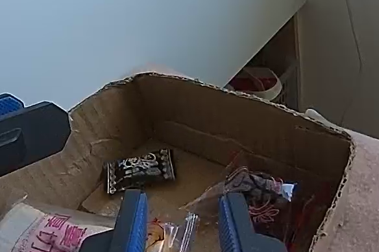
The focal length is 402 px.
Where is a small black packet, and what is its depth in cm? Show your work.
Pixel: (141, 170)
Endpoints: (105, 178), (173, 163)
Span in the image = √((173 - 105)² + (178 - 163)²) = 70 px
Actual span ≈ 4.9 cm
Distance = focal length · actual span / span in the image = 402 · 4.9 / 70 = 28.1 cm
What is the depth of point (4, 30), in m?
0.29
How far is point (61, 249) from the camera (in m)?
0.17
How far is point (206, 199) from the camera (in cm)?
22.4
